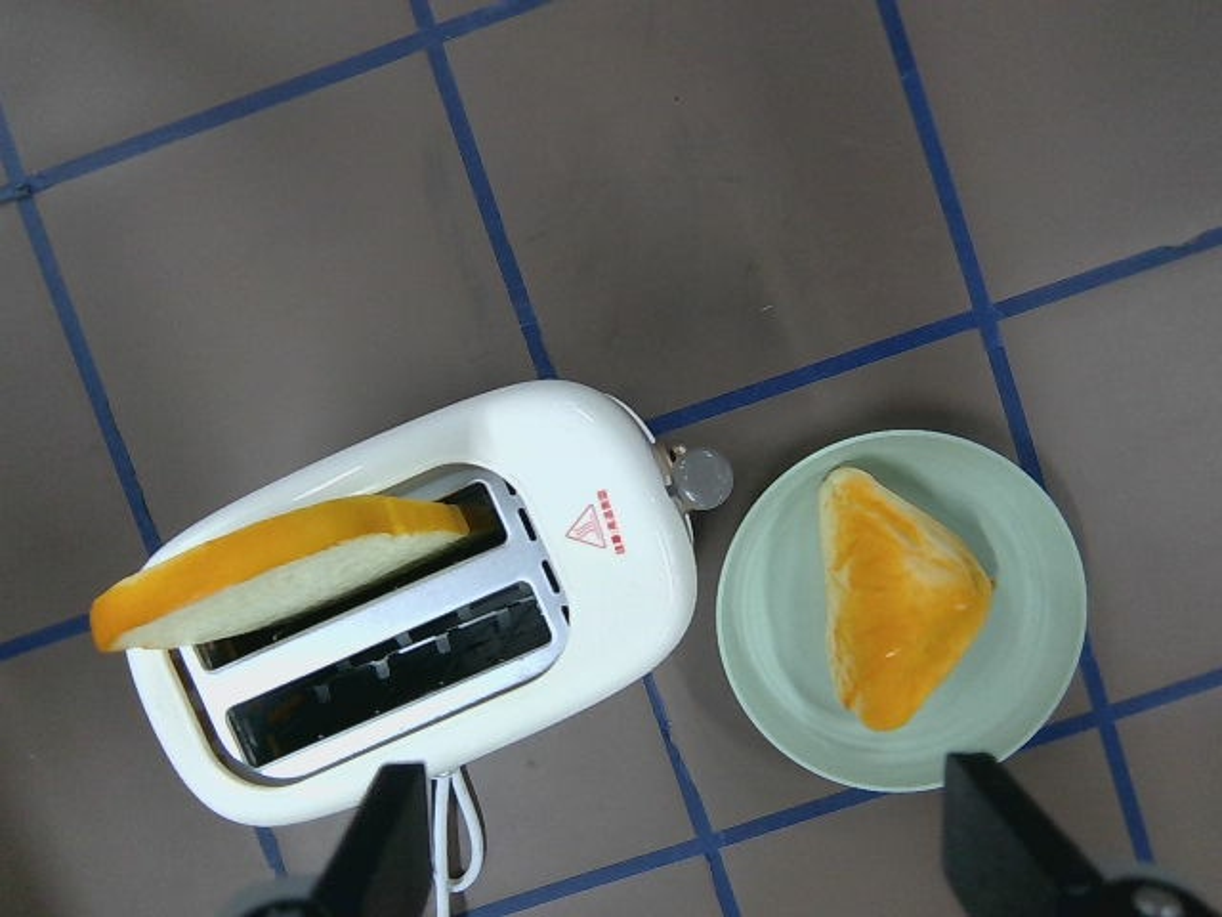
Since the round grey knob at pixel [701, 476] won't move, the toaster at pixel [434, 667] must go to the right in the image to meet it.
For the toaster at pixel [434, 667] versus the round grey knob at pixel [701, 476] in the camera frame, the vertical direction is down.
